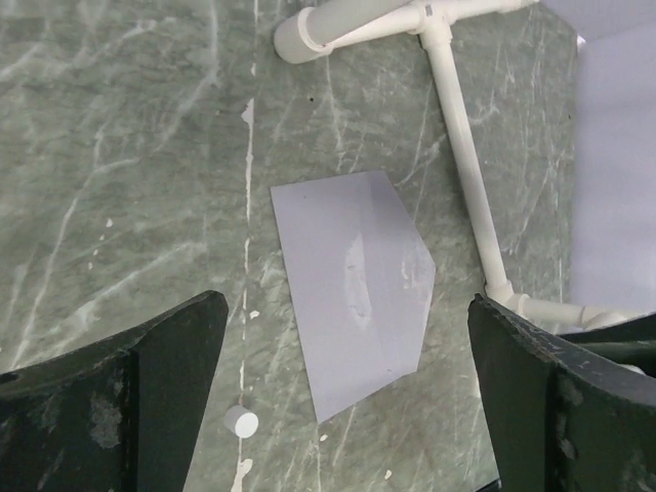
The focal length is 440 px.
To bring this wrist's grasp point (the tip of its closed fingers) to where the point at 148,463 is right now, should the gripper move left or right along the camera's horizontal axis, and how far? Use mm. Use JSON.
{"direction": "left", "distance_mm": 46}

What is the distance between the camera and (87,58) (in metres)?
0.299

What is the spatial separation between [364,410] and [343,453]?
4.5 centimetres

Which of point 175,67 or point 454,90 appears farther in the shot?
point 454,90

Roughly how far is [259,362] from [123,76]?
0.237 m

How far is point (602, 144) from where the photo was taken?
742 mm

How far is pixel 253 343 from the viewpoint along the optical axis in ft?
1.219

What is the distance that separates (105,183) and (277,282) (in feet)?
0.492

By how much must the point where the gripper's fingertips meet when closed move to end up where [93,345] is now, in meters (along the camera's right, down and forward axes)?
(-0.058, 0.004, -0.048)

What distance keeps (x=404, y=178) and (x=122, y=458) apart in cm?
42.2

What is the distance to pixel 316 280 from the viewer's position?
0.405 metres

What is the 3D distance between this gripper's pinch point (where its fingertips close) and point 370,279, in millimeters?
294

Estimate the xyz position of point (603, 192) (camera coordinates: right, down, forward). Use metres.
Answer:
(0.484, -0.095, 0.737)

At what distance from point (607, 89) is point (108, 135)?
2.610 feet

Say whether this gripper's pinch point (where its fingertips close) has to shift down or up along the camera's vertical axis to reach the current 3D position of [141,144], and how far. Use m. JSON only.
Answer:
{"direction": "up", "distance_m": 0.090}

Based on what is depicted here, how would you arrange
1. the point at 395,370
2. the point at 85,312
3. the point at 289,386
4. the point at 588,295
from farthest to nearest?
1. the point at 588,295
2. the point at 395,370
3. the point at 289,386
4. the point at 85,312

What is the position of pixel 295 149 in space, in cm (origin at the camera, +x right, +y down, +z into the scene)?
(-2.7, -8.5, 39.4)

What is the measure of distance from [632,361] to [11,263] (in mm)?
340

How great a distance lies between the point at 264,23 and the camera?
0.374 meters

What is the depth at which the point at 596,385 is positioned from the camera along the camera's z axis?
0.230ft

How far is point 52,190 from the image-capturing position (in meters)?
0.289

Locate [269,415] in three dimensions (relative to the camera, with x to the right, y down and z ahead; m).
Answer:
(-0.049, 0.145, 0.381)

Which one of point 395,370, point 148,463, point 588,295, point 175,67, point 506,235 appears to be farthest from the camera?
point 588,295

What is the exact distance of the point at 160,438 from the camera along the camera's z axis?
105 millimetres

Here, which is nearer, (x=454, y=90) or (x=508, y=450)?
(x=508, y=450)

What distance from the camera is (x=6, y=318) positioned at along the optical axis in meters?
0.276
